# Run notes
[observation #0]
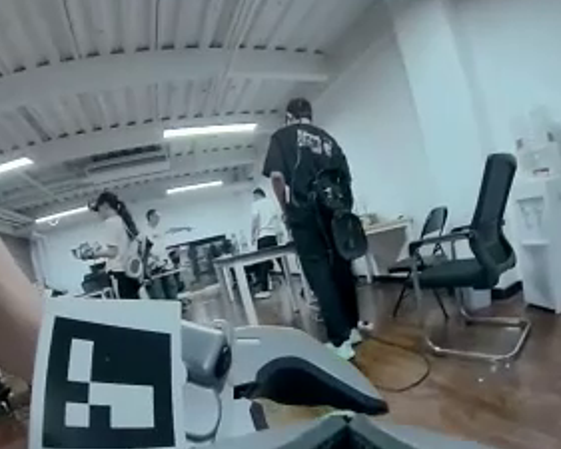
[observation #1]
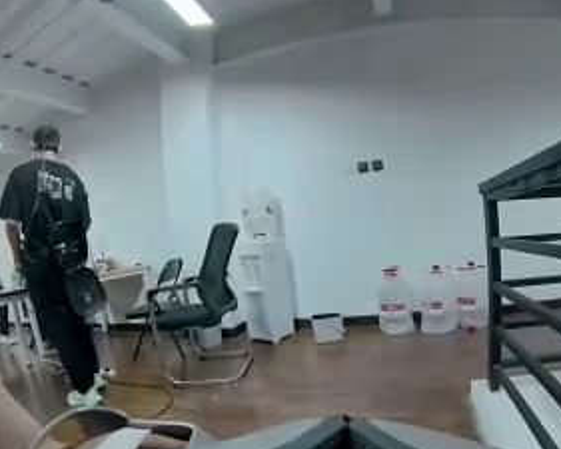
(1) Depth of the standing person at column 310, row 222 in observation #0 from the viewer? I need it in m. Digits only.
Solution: 1.71
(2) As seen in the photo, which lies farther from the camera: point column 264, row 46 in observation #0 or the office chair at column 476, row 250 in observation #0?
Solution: point column 264, row 46 in observation #0
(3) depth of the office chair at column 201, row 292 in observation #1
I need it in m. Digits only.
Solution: 1.66
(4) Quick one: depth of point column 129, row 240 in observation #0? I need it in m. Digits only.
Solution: 2.46
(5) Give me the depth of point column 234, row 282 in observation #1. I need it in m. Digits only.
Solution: 2.57
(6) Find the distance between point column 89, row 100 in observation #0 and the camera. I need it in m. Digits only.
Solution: 3.34
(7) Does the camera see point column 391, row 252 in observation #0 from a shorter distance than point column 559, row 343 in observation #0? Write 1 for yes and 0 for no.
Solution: 0
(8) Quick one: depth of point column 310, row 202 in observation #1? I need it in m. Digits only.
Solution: 2.46
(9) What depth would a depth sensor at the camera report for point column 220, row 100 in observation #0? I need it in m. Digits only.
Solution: 4.09
